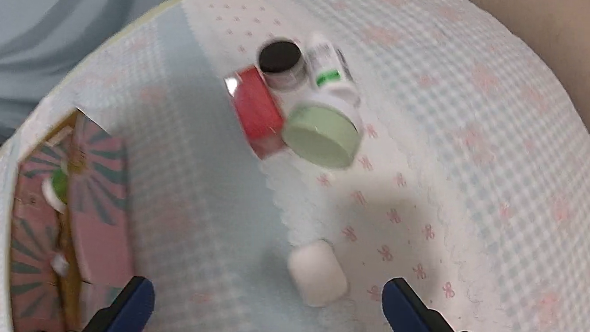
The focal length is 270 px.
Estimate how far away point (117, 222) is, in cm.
28.7
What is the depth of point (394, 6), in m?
0.318
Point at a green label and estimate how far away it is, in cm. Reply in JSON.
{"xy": [330, 75], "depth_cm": 25.8}
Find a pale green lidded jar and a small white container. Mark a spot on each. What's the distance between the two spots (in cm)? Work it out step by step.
Pale green lidded jar: at (321, 137), depth ≈ 22.7 cm
Small white container: at (317, 275), depth ≈ 24.3 cm
Difference in the image plane ≈ 12.3 cm
Depth difference = 24.3 - 22.7 = 1.6 cm
Straight-line distance = √(difference in the image plane² + depth difference²) = √(12.3² + 1.6²) = 12.4 cm
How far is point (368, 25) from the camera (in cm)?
31.8
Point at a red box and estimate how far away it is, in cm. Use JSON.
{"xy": [259, 113], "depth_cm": 27.2}
